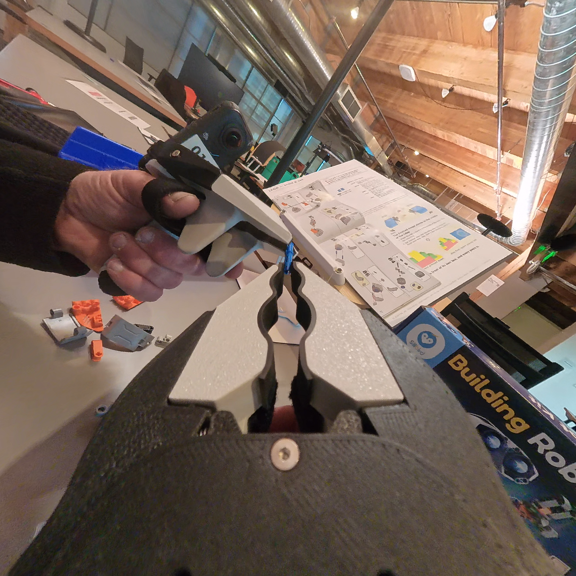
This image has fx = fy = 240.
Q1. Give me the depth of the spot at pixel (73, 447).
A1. about 18.8 centimetres

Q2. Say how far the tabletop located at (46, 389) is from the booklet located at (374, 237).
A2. about 48.3 centimetres

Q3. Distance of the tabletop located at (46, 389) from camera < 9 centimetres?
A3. no

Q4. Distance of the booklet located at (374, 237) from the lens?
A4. about 45.9 centimetres

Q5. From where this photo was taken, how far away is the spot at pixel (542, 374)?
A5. about 94.9 centimetres

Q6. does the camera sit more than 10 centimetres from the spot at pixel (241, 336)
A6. no

